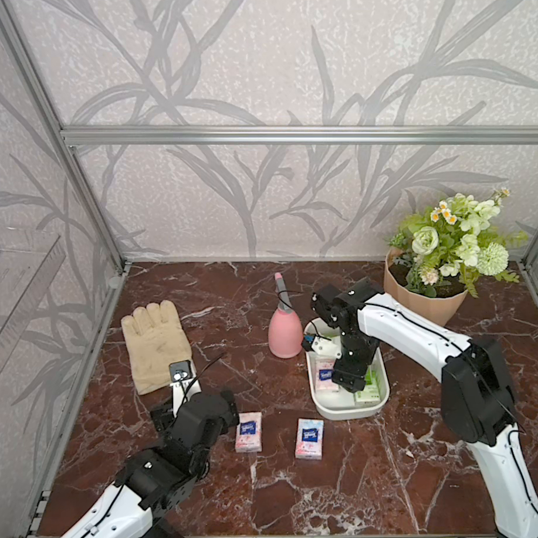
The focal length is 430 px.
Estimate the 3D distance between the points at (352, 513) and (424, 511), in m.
0.135
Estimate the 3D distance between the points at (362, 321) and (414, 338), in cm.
9.8
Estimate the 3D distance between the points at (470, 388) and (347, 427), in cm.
41.2
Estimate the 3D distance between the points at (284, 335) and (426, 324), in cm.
42.9
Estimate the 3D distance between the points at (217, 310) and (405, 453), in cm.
57.1
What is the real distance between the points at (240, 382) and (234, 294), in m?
0.266
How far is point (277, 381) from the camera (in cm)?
98.8
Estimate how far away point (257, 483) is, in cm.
84.2
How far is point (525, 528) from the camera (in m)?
0.633
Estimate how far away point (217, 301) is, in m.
1.141
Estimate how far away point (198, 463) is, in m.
0.621
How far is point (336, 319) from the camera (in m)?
0.720
